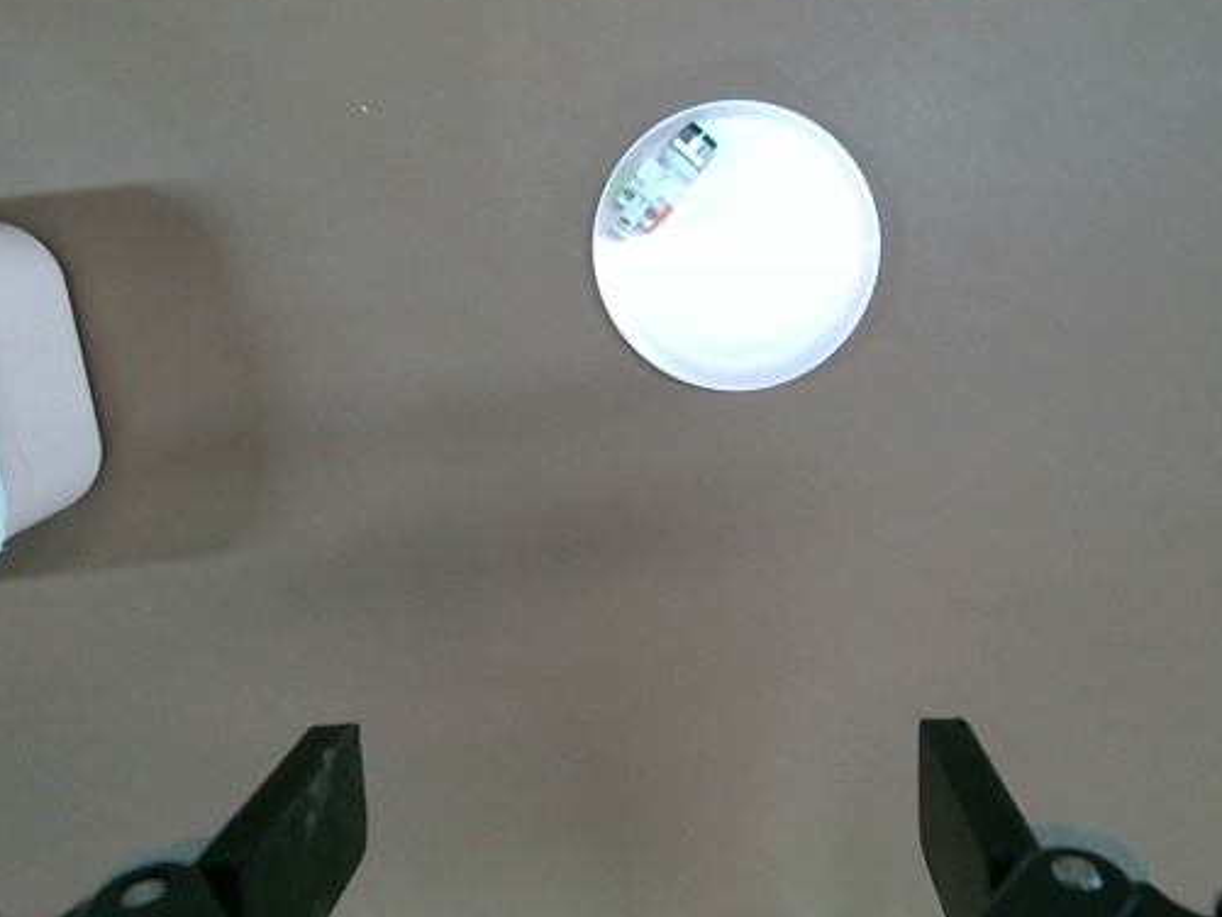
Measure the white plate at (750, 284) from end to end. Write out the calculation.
True size: about 18.5 cm
Edge pixels: (736, 101), (736, 388)
Size in the image = 388 - 101 = 287 px
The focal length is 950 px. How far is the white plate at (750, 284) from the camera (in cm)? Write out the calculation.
Distance from the camera = focal length * true size / size in the image = 950 * 18.5 / 287 = 61.2 cm
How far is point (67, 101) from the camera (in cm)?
61.4
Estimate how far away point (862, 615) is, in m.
0.662
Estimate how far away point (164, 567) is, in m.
0.664
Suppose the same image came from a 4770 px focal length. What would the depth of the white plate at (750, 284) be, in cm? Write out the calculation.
Distance from the camera = focal length * true size / size in the image = 4770 * 18.5 / 287 = 307.5 cm
